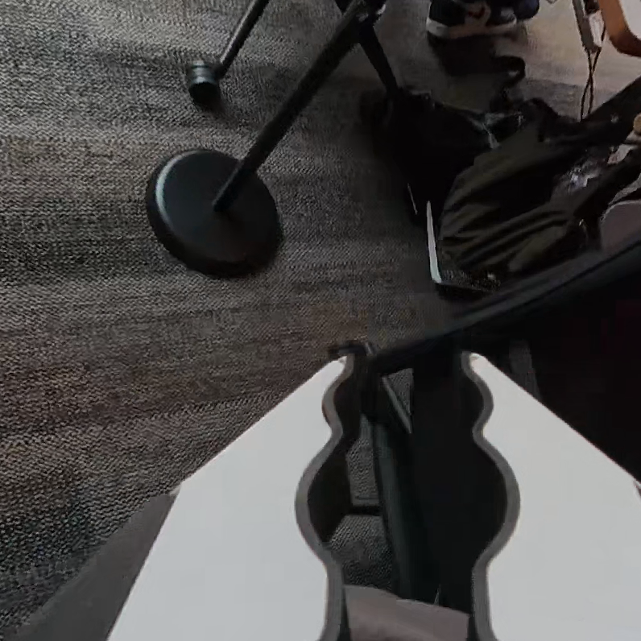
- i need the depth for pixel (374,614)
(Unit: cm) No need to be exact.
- Roughly 63 centimetres.
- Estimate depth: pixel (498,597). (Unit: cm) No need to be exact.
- Roughly 7 centimetres.
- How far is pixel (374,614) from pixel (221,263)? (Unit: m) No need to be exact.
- Roughly 0.79 metres.
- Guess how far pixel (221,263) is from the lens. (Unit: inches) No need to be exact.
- Roughly 50 inches.
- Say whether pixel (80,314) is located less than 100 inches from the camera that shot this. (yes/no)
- Yes.
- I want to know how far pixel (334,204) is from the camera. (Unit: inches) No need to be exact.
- Roughly 58 inches.
